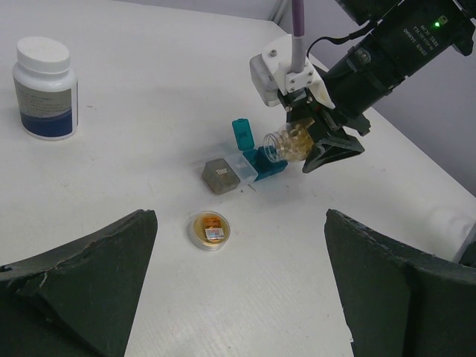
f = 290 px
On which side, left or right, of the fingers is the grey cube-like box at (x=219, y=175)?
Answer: left
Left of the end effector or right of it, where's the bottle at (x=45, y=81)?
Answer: left
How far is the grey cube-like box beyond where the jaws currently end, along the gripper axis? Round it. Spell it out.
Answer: thirteen centimetres
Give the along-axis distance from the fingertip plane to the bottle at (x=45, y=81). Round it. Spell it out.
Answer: fourteen centimetres
